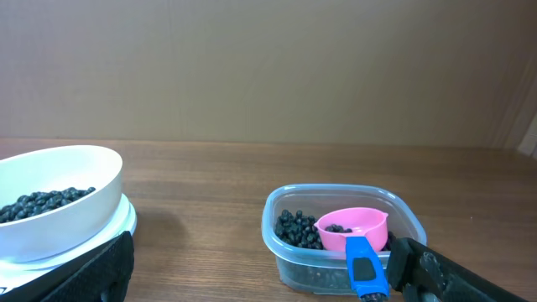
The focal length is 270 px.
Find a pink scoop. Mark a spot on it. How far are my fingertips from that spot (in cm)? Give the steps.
Where the fingertips would meet: at (265, 250), depth ≈ 9.5 cm
Pink scoop: at (362, 219), depth ≈ 32.2 cm
Forward = object depth - fingertip depth = 32.2 - 9.5 = 22.7 cm
Right of the fingertips ≈ 11.5 cm
Down from the fingertips ≈ 4.7 cm
Total distance = sqrt(forward^2 + right^2 + down^2) = sqrt(22.7^2 + 11.5^2 + 4.7^2) = 25.9 cm
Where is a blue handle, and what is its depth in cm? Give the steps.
Pixel: (364, 265)
Opposite edges: (348, 270), (381, 264)
Apparent size = sqrt((381 - 348)^2 + (270 - 264)^2) = 34 px
Physical size ≈ 2.5 cm
Depth = focal length * physical size / apparent size = 270 * 2.5 / 34 = 19.9 cm
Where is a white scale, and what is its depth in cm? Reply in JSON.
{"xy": [18, 273], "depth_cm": 27.0}
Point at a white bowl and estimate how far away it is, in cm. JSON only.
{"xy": [80, 167], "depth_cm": 37.4}
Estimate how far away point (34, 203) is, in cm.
32.3
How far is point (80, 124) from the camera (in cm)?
64.1
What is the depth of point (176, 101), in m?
0.605
